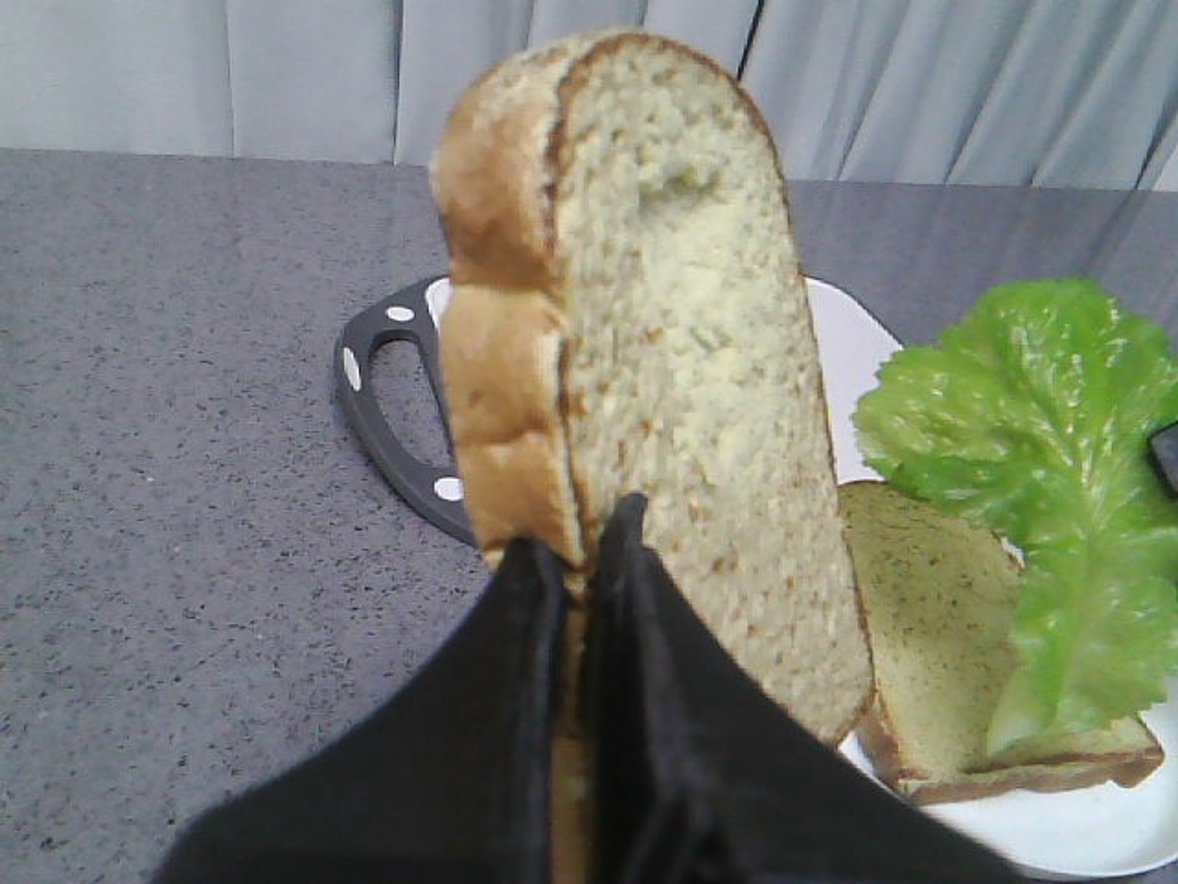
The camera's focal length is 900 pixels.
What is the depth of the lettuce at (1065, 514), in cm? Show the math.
Physical span ≈ 15.0 cm
Endpoints: (976, 304), (1147, 705)
Span in the image = sqrt((1147 - 976)^2 + (705 - 304)^2) = 436 px
Depth = focal length * physical span / span in the image = 900 * 15.0 / 436 = 31.0 cm
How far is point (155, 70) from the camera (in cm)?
61.1
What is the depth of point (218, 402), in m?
0.44
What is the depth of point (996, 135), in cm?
88.8
